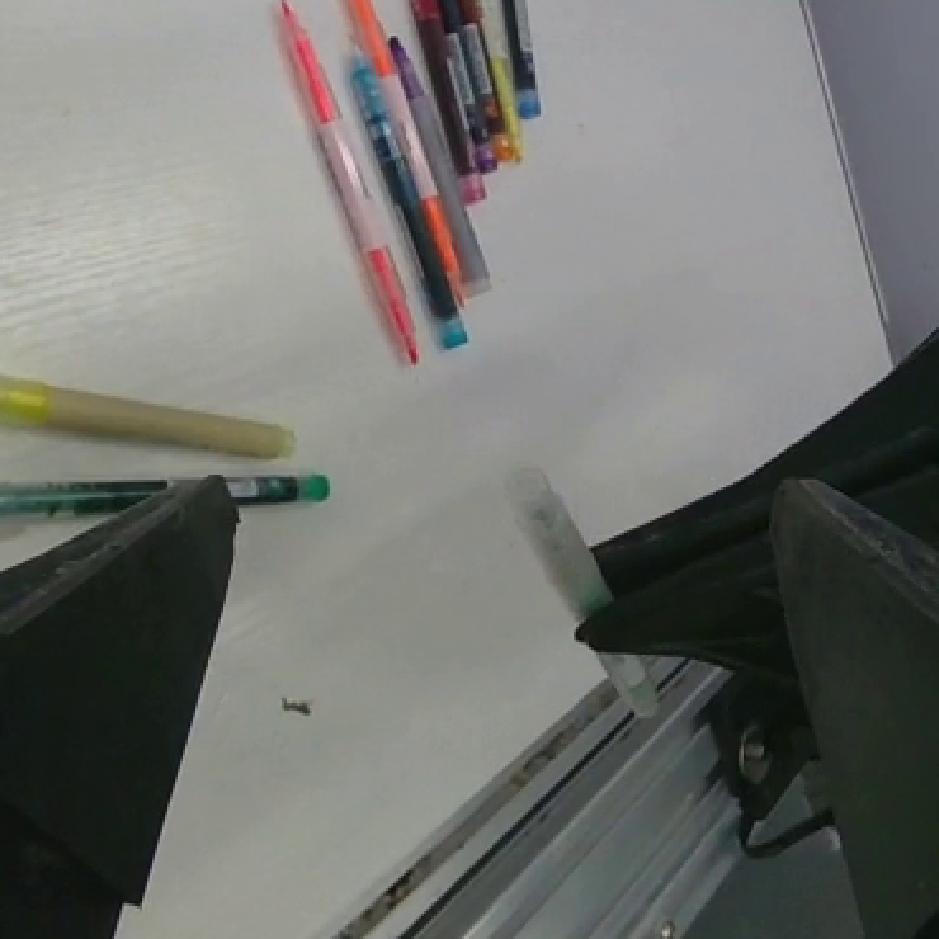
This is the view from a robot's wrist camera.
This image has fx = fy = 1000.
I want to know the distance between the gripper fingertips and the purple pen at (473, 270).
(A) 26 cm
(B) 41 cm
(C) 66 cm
A
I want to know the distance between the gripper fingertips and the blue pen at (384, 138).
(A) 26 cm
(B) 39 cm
A
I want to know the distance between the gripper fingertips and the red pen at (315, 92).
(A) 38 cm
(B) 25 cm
B
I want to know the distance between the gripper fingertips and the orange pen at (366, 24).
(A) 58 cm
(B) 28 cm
B
